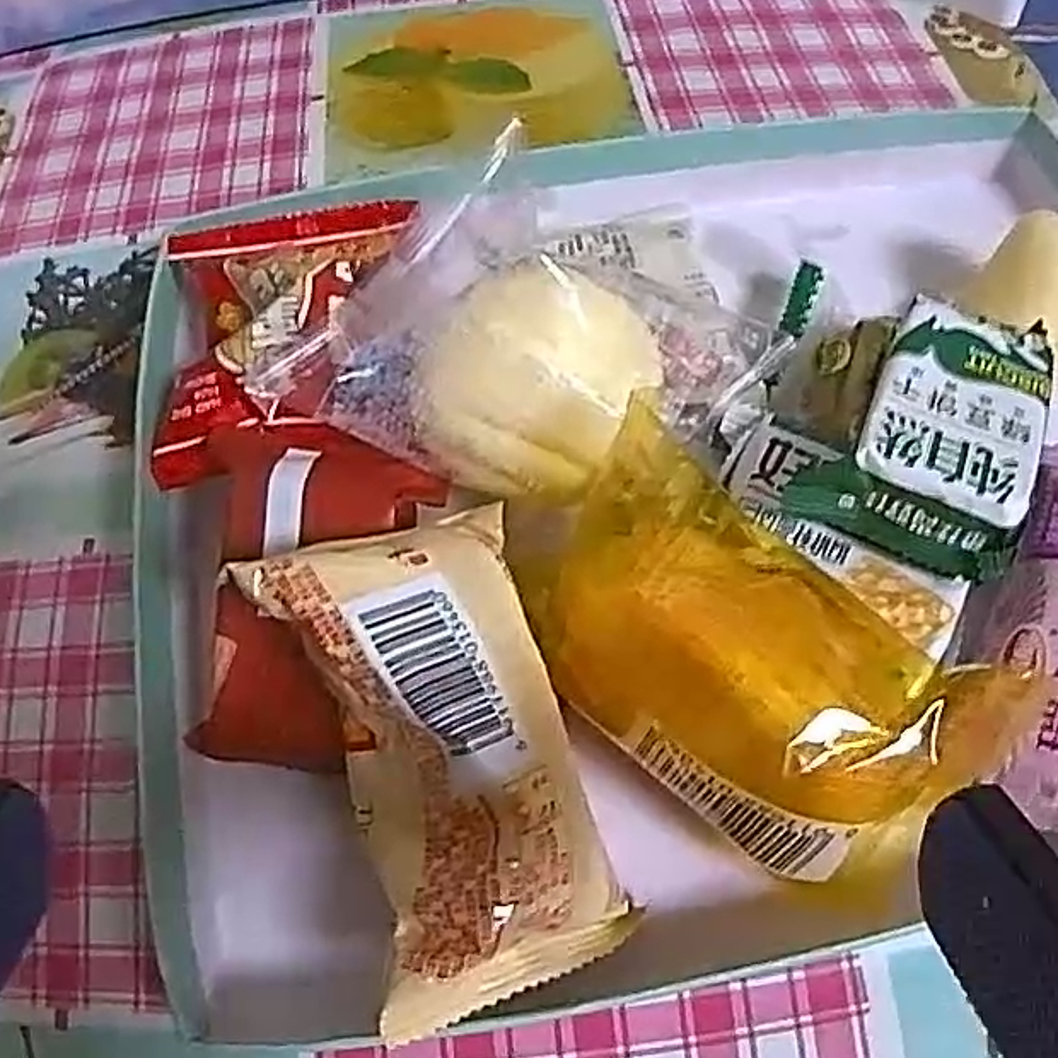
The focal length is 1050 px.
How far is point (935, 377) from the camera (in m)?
0.221
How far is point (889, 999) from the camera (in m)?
0.199
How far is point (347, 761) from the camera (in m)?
0.219
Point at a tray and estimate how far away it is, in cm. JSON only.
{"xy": [272, 929], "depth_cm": 21.7}
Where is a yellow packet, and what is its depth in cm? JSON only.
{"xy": [765, 697], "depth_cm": 18.1}
